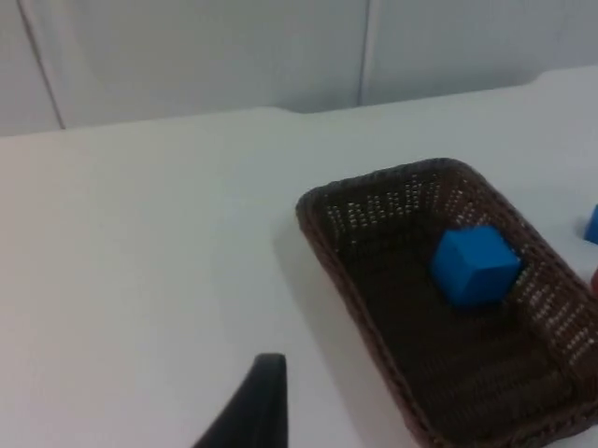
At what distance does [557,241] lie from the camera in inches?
24.09

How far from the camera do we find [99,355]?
1.628 feet

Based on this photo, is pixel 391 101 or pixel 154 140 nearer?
pixel 154 140

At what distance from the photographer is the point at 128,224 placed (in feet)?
2.015

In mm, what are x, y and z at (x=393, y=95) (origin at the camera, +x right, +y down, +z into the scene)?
(132, -202, 834)

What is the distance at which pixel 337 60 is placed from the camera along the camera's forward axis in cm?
76.8

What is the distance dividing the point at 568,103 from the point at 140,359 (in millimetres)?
671

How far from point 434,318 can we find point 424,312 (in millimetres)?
10

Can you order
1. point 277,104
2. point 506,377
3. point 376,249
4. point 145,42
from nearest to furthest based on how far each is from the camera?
point 506,377, point 376,249, point 145,42, point 277,104

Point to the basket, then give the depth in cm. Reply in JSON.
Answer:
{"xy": [323, 243], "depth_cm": 50.8}

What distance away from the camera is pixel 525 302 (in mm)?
516

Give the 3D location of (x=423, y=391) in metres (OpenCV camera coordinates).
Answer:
(0.098, 0.128, 0.467)

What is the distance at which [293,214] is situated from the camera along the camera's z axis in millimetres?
632

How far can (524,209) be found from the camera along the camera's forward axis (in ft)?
2.127

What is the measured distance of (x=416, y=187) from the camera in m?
0.591

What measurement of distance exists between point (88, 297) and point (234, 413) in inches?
18.20

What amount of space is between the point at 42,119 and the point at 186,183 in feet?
0.696

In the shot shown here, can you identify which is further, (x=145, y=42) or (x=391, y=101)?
(x=391, y=101)
